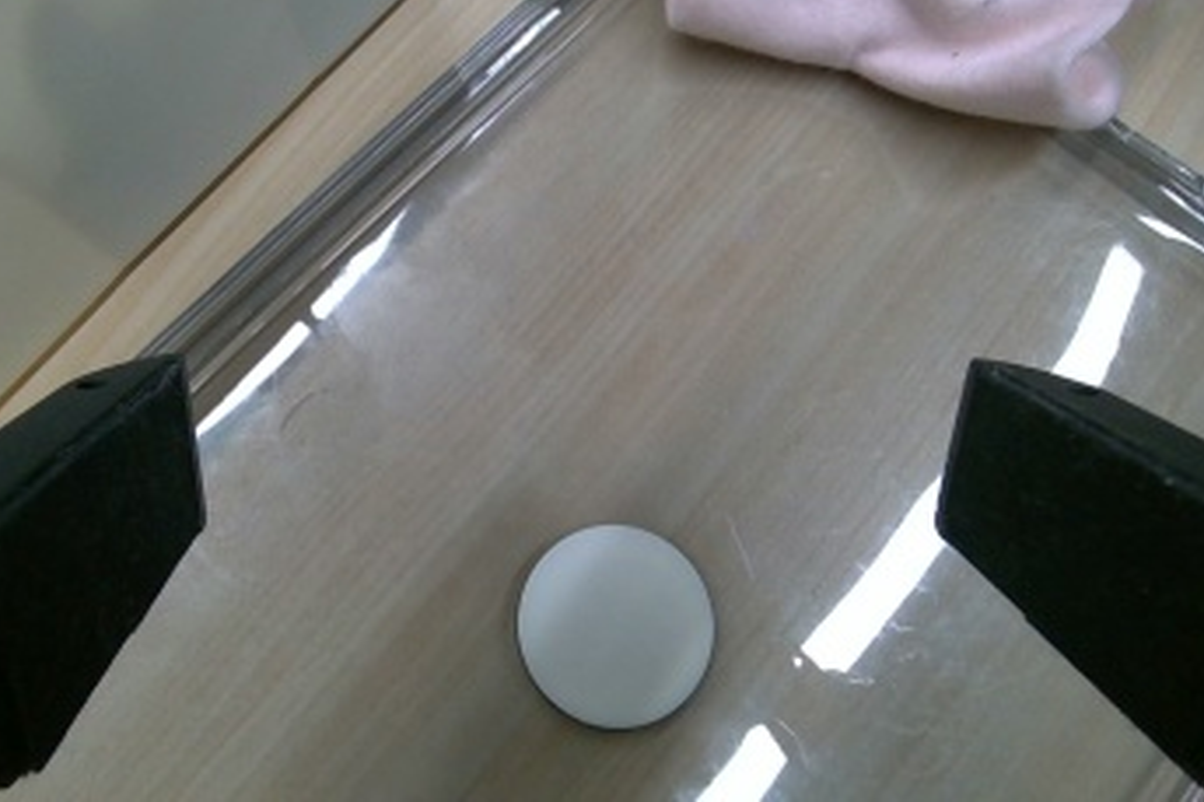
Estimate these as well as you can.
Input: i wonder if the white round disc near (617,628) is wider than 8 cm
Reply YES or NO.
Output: NO
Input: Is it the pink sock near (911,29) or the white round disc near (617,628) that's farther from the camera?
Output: the pink sock
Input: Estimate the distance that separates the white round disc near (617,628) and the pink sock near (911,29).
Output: about 14.6 cm
